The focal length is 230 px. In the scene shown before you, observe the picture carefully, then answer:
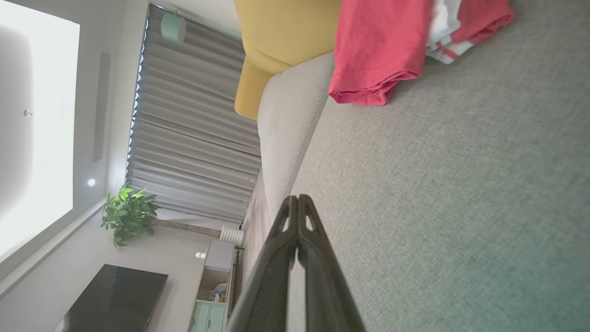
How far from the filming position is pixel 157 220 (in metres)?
3.30

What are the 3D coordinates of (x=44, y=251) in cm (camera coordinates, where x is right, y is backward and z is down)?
(-277.7, -235.9, 75.1)

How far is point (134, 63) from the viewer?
302.3cm

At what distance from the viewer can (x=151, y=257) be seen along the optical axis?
2.93 m

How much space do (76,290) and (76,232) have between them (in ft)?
3.21

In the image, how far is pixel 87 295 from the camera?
7.028 feet

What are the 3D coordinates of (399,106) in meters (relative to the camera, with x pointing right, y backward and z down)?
(0.088, -0.191, -0.066)

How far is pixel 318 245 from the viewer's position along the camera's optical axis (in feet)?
0.24

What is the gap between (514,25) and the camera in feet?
0.39

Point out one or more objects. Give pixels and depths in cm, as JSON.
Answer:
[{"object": "garment", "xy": [382, 51], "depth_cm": 18.8}]

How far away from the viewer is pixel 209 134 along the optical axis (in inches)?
140.98

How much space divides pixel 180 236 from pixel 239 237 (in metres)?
0.90

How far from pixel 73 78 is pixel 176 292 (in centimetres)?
264.1

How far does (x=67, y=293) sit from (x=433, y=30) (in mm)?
3333

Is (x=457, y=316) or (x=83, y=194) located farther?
(x=83, y=194)

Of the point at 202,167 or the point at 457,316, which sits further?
the point at 202,167

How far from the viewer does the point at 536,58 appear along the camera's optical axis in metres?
0.11

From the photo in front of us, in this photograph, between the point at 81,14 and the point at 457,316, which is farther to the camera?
the point at 81,14
